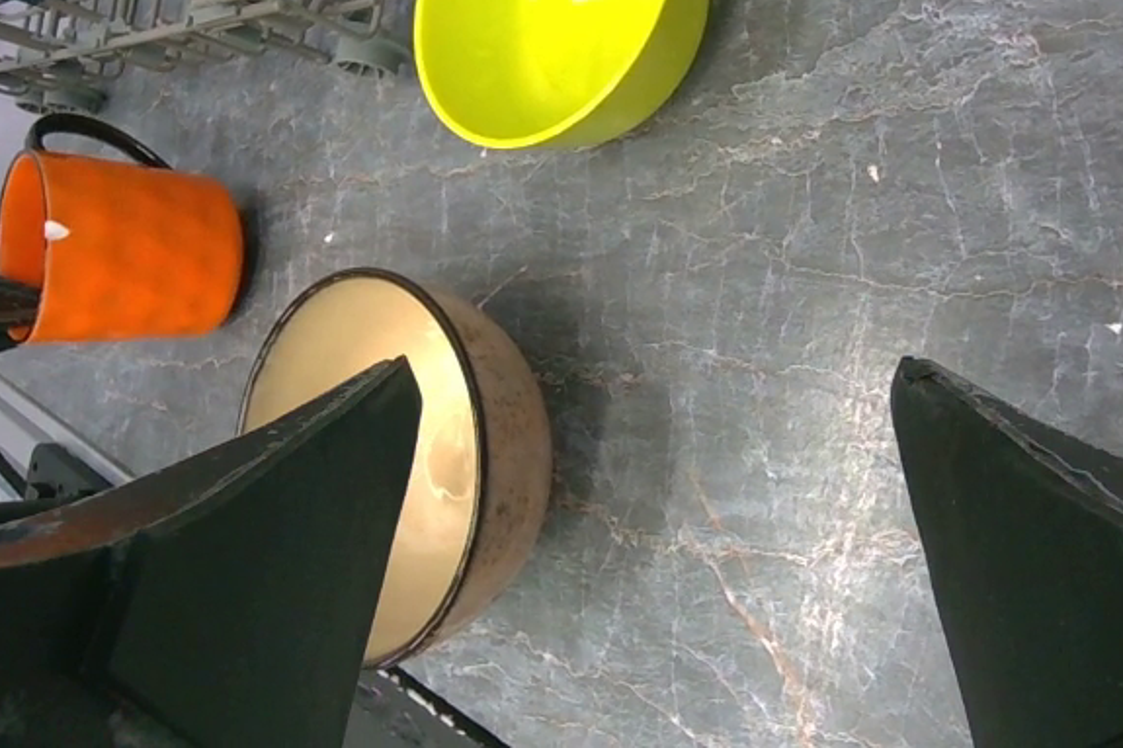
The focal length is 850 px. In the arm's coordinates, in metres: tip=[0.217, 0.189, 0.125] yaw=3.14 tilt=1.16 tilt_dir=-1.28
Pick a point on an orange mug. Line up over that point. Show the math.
Orange mug: at (116, 235)
Spot straight below the gripper: (880, 401)
Error right in the picture: about -0.315 m
Error up in the picture: about 0.078 m
Picture right, in the arm's axes = (cos(yaw), sin(yaw)) = (cos(3.14), sin(3.14)) = (-1.000, 0.002)
Picture up, in the arm's axes = (-sin(yaw), cos(yaw)) = (-0.002, -1.000)
Move = error right * picture right + error up * picture up = -0.315 * (-1.000, 0.002) + 0.078 * (-0.002, -1.000) = (0.315, -0.079) m
Target = tip + move = (0.217, 0.189) + (0.315, -0.079) = (0.532, 0.110) m
Distance to move = sqrt(0.315^2 + (-0.079)^2) = 0.325 m
Lined up to begin with (within 0.02 m)? 0.325 >= 0.02, so no
